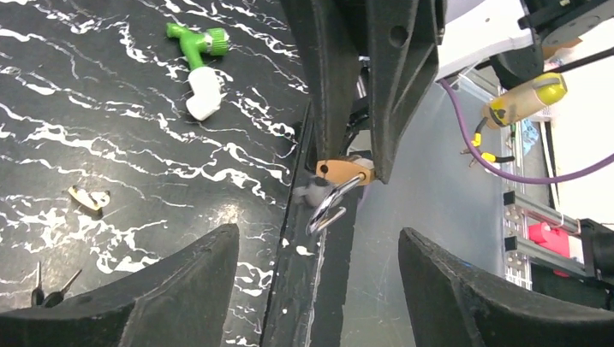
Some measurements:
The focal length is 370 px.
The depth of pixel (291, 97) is 63.4 centimetres.
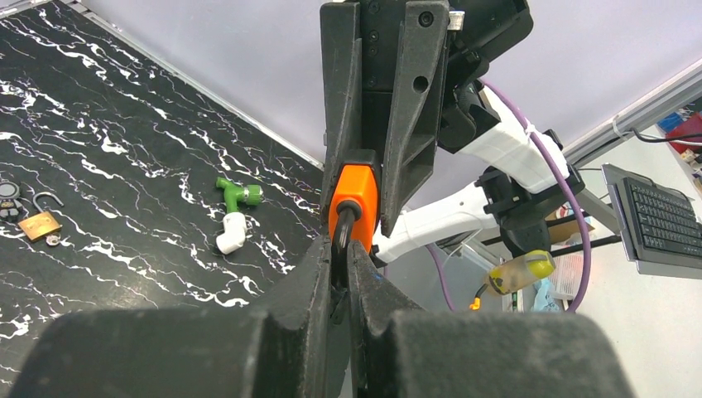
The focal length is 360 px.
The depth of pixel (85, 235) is 51.9 centimetres.
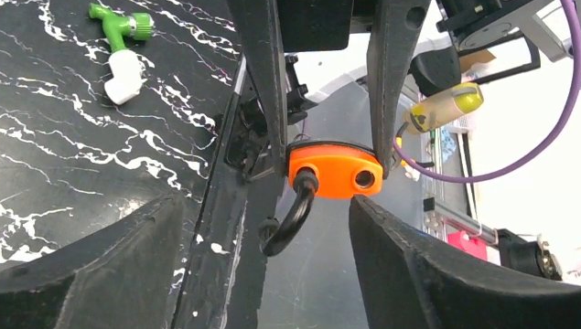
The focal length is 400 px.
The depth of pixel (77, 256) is 8.2 centimetres.
